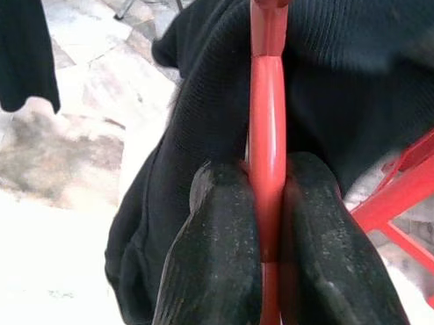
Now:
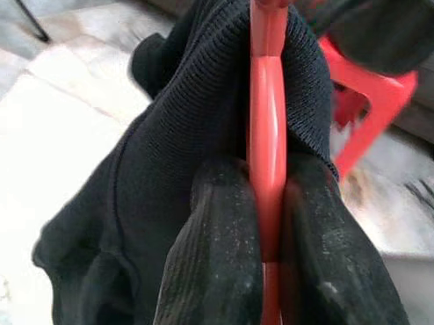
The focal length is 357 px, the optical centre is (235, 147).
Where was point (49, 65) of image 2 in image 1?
hidden
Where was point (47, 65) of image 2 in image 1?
hidden
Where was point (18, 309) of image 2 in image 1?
[110, 309]
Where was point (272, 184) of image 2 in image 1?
moved
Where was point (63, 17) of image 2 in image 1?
hidden
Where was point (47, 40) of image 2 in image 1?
hidden
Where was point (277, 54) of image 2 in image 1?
on the gripper
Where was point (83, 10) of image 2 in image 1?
hidden
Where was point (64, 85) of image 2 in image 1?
hidden
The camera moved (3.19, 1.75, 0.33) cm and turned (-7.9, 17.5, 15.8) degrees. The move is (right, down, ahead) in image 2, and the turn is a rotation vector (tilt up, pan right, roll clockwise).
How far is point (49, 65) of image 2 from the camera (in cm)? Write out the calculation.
In image 1: hidden, so can't triangulate
Depth ≈ 100.9 cm
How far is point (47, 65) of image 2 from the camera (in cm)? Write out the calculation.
In image 1: hidden, so can't triangulate
Depth ≈ 100.7 cm
